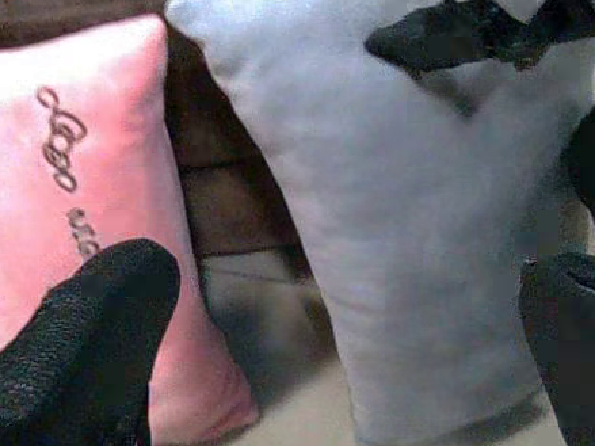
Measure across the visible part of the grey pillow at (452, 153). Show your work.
Physical size ≈ 19.3 cm
Edge pixels: (297, 223), (591, 91)
Size in pixels = √((591 − 297)² + (223 − 91)²) = 322 px
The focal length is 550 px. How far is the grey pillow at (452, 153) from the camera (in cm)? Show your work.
Depth = focal length × physical size ÷ size in pixels = 550 × 19.3 ÷ 322 = 33.0 cm
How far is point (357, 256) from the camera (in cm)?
36.7
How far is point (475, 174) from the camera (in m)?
0.322
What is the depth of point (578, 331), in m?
0.082
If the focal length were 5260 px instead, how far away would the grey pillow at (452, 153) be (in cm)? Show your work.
Depth = focal length × physical size ÷ size in pixels = 5260 × 19.3 ÷ 322 = 315.3 cm
